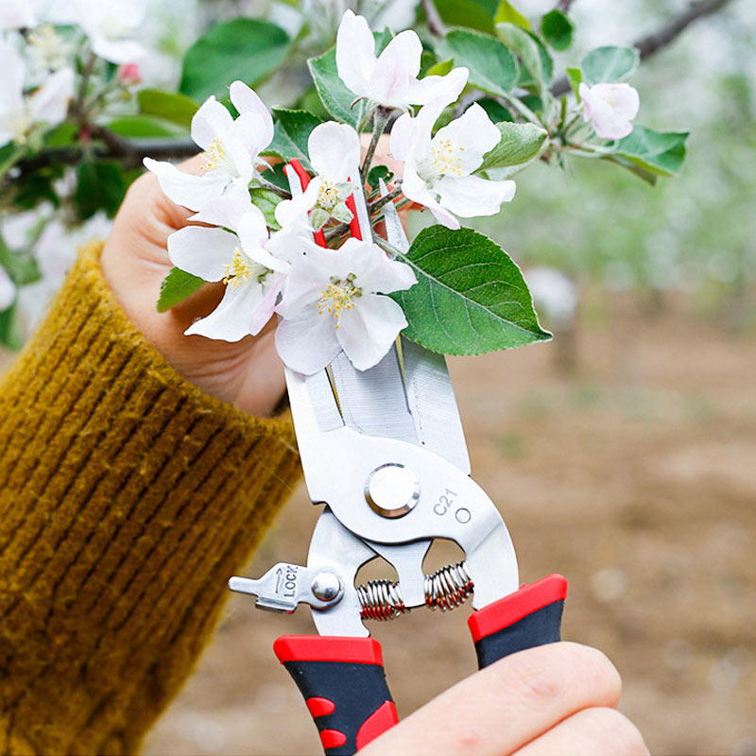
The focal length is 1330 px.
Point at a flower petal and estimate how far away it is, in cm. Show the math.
Position in the image: (355, 53)
Opposite edges: (350, 9), (358, 95)
Span in the image = sqrt((358 - 350)**2 + (95 - 9)**2) = 86 px
Actual span ~ 2.3 cm
Distance = focal length * actual span / span in the image = 1330 * 2.3 / 86 = 35.6 cm
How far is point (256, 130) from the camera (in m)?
0.352
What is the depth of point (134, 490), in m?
0.491
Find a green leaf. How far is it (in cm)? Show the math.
Position in the image: (466, 296)
Opposite edges: (407, 252), (530, 343)
Span in the image = sqrt((530 - 407)**2 + (343 - 252)**2) = 153 px
Actual span ~ 4.1 cm
Distance = focal length * actual span / span in the image = 1330 * 4.1 / 153 = 35.6 cm
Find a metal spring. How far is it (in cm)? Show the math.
Position in the image: (435, 588)
Opposite edges: (360, 605), (472, 582)
Span in the image = sqrt((472 - 360)**2 + (605 - 582)**2) = 114 px
Actual span ~ 3.2 cm
Distance = focal length * actual span / span in the image = 1330 * 3.2 / 114 = 37.3 cm
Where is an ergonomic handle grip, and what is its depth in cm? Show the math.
Position in the image: (519, 620)
Opposite edges: (475, 648), (566, 591)
Span in the image = sqrt((566 - 475)**2 + (648 - 591)**2) = 107 px
Actual span ~ 2.9 cm
Distance = focal length * actual span / span in the image = 1330 * 2.9 / 107 = 36.0 cm
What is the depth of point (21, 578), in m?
0.510
